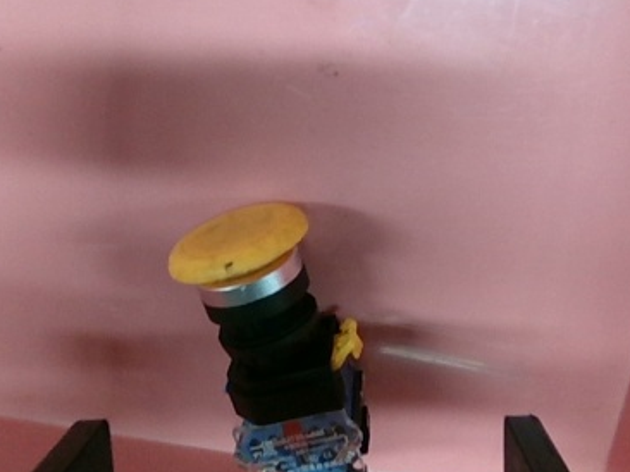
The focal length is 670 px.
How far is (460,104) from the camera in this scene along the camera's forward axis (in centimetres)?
18.2

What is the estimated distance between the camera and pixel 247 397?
188 millimetres

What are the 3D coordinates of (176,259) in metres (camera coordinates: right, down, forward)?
(-0.036, 0.006, 0.177)

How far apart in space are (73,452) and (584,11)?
0.529ft

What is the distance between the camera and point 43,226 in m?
0.210

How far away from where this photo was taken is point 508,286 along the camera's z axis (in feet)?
0.647

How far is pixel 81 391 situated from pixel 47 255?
48 millimetres

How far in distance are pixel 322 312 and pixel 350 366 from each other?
21 mm

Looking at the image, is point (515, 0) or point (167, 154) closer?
point (515, 0)

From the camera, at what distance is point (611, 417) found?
20.4 centimetres

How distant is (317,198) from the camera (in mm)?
197

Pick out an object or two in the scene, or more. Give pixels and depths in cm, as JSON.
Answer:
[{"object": "button", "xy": [260, 333], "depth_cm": 18.0}]

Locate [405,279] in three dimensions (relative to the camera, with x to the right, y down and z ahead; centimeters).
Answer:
(2.7, 1.3, 20.1)

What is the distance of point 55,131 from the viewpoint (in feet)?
0.655

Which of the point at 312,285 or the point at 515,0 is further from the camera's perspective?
the point at 312,285

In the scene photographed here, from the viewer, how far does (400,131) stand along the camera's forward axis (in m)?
0.187

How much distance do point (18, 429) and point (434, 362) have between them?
0.139 meters

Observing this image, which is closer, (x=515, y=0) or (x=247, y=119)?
(x=515, y=0)
